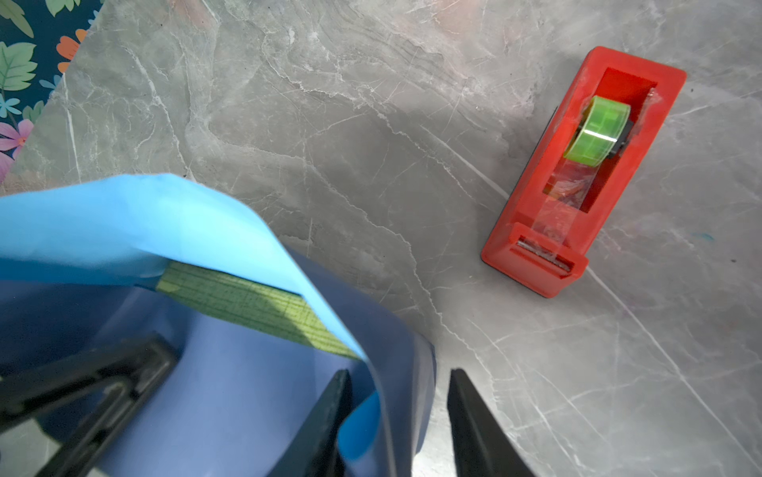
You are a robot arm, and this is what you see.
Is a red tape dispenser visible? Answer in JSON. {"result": true}
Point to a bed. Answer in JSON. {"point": null}
